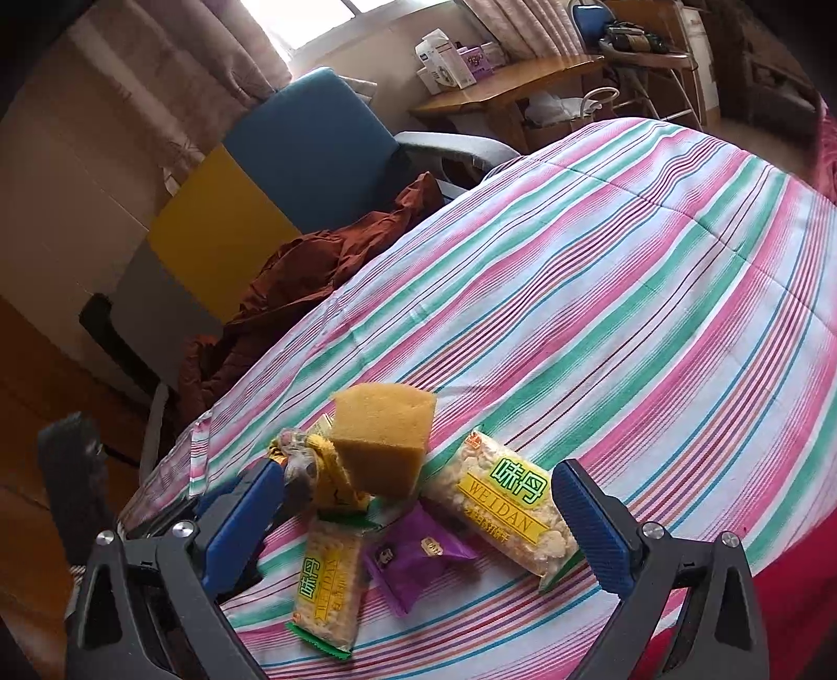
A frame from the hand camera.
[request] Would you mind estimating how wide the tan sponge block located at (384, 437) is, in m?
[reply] Somewhere near 0.050 metres.
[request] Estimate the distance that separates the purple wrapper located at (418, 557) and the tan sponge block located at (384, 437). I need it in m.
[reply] Best guess: 0.073 metres.
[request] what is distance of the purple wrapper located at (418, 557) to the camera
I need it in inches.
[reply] Around 6.1 inches.
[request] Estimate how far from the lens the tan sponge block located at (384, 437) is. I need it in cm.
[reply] Around 15.7 centimetres.
